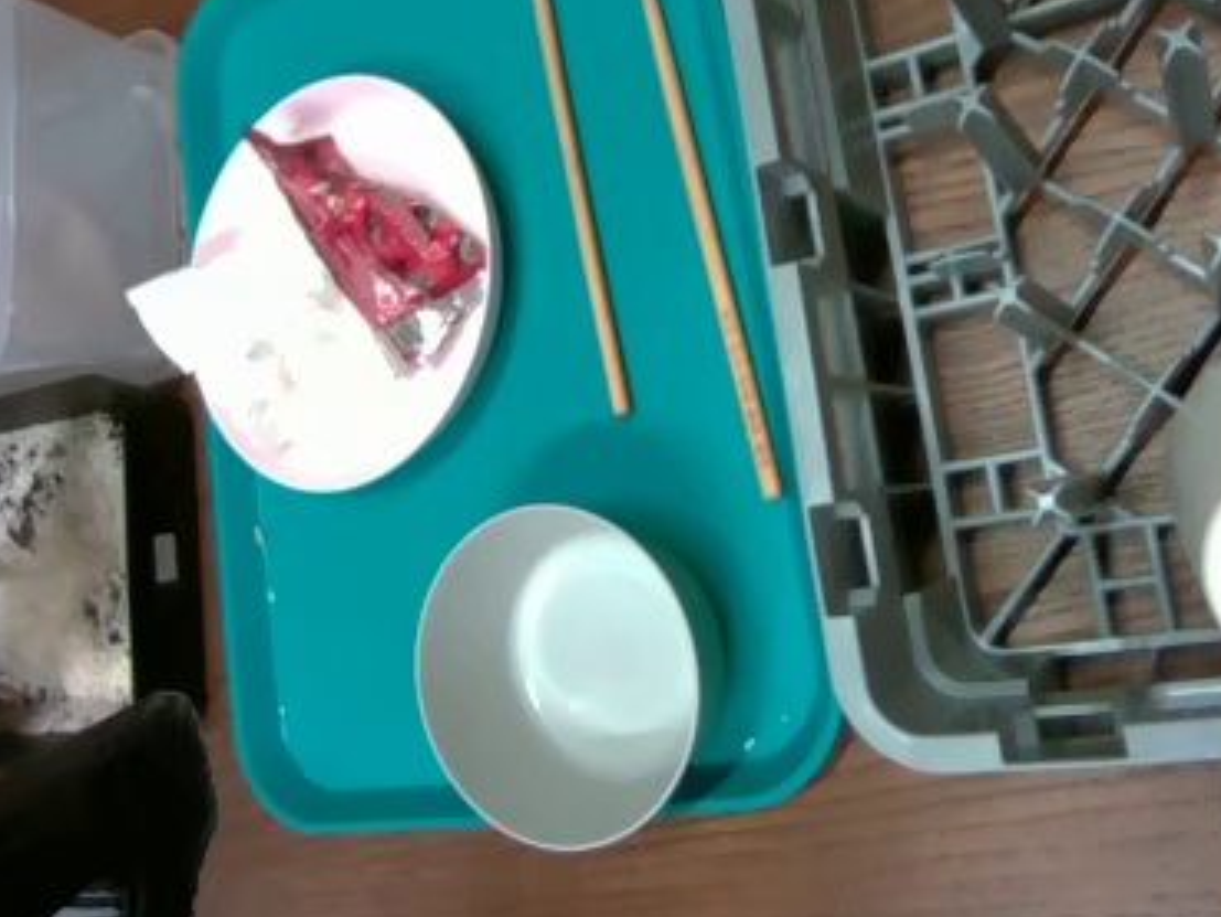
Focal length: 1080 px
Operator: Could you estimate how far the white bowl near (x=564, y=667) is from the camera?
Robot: approx. 42.6 cm
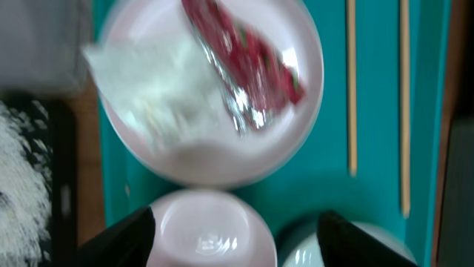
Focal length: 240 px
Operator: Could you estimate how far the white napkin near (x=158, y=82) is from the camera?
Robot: approx. 20.4 cm
